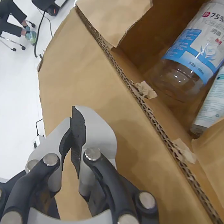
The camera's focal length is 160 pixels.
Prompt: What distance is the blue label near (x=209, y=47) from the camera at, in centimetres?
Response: 20.3

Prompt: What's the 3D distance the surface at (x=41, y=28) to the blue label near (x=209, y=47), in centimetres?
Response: 229.9

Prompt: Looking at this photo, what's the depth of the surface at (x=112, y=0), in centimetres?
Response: 16.0

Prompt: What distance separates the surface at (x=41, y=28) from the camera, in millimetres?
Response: 1945

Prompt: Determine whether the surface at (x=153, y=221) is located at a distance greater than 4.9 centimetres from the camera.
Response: Yes

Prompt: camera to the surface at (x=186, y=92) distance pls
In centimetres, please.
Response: 22.0

